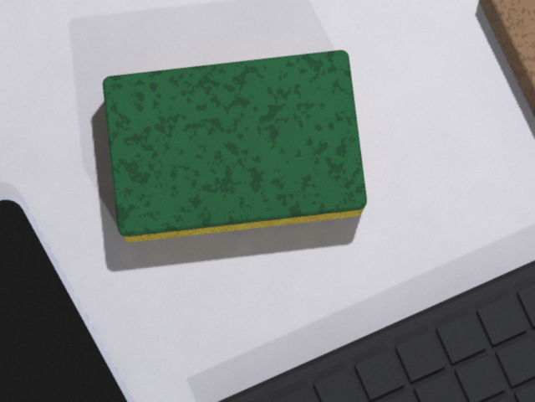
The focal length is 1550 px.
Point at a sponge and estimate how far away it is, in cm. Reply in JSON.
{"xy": [234, 146], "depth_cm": 65.5}
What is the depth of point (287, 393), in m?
0.66
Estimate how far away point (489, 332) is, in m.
0.66
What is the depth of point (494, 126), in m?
0.69
